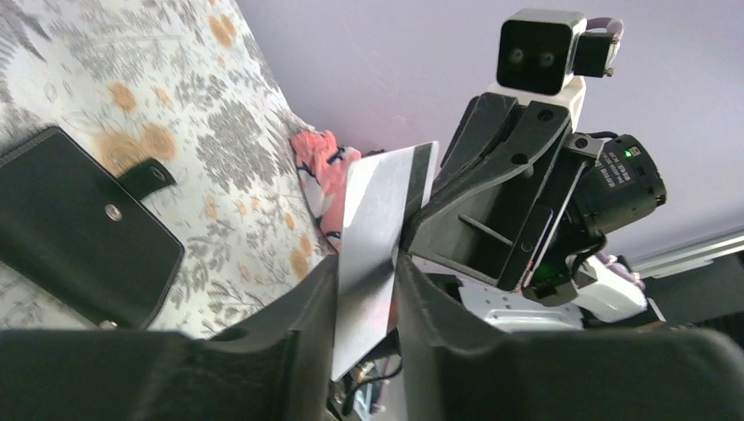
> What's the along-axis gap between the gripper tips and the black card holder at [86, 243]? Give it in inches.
1.2 in.
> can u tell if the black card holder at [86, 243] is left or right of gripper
Left.
